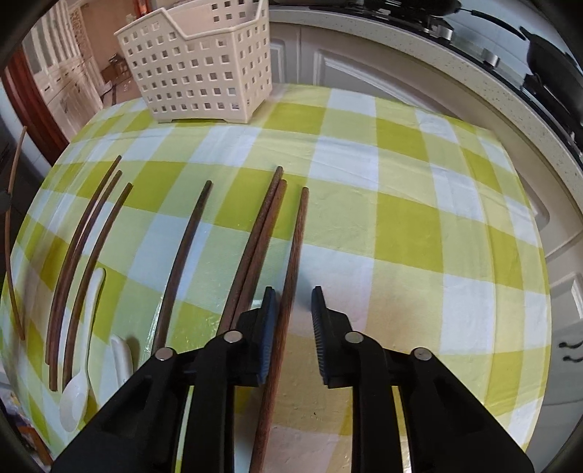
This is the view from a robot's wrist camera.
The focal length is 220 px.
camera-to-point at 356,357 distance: 0.07 m
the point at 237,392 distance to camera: 0.11 m
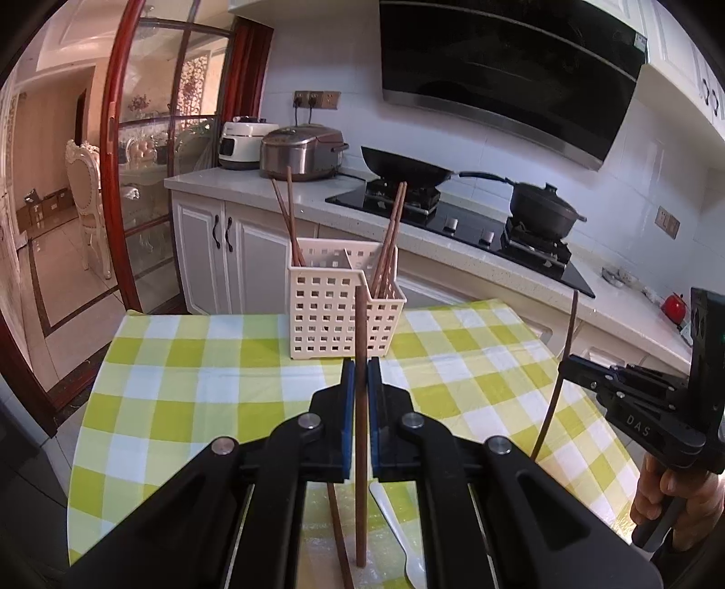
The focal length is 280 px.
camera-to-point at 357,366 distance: 0.12 m
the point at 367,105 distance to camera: 1.02 m
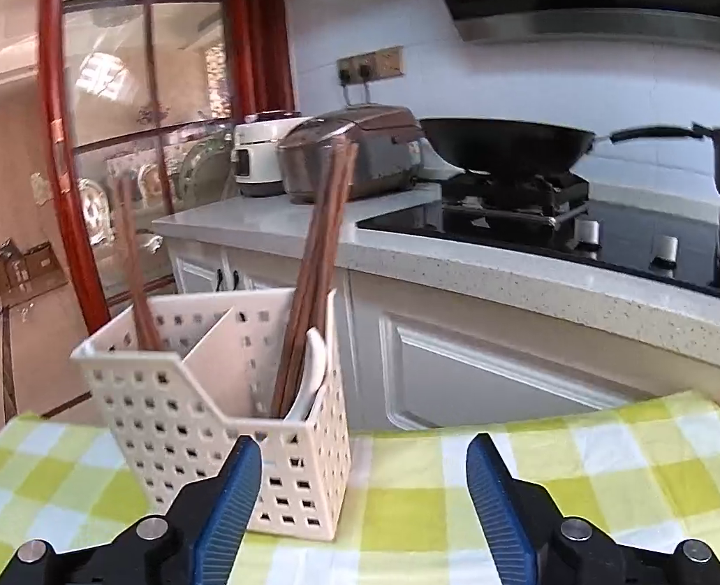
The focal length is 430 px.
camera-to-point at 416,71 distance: 1.08 m
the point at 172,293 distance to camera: 1.39 m
